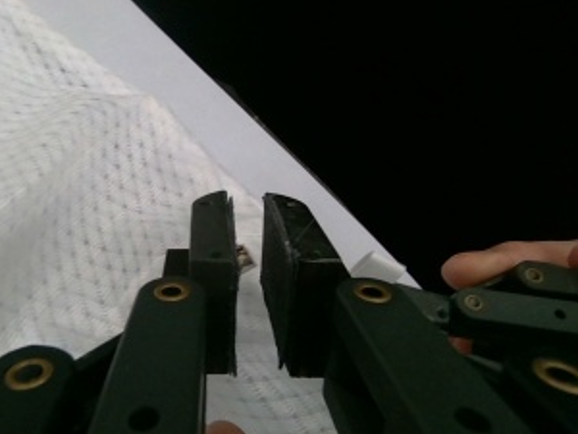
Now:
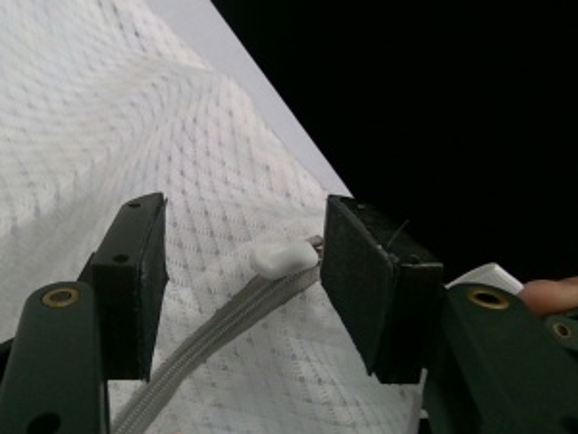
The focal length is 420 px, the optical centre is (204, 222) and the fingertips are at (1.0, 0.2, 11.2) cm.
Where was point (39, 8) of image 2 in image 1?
out of view
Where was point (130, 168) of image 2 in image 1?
[49, 204]
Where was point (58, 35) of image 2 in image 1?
out of view
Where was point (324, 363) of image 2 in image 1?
[254, 361]
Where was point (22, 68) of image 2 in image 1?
out of view
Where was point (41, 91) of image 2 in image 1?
out of view
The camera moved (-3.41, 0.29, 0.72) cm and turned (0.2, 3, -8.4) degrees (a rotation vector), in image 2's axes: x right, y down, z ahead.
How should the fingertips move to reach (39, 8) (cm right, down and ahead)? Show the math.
Match in image 1: out of view, so can't triangulate
Depth by eye ≈ 15.3 cm
Right of the camera = (x - centre x) × depth / focal length = (39 - 204) × 15.3 / 420 = -6.0 cm
Down from the camera = (y - centre y) × depth / focal length = (8 - 222) × 15.3 / 420 = -7.8 cm
From the fingertips = (right, down, depth) - fingertips = (-6.0, -7.8, 15.3) - (1.0, 0.2, 11.2) = (-7.0, -8.0, 4.1) cm
Would the fingertips close on that exact spot? no
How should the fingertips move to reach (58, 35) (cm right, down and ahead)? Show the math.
Match in image 1: out of view, so can't triangulate
Depth by eye ≈ 15.5 cm
Right of the camera = (x - centre x) × depth / focal length = (58 - 204) × 15.5 / 420 = -5.4 cm
Down from the camera = (y - centre y) × depth / focal length = (35 - 222) × 15.5 / 420 = -6.9 cm
From the fingertips = (right, down, depth) - fingertips = (-5.4, -6.9, 15.5) - (1.0, 0.2, 11.2) = (-6.4, -7.1, 4.3) cm
Would the fingertips close on that exact spot? no
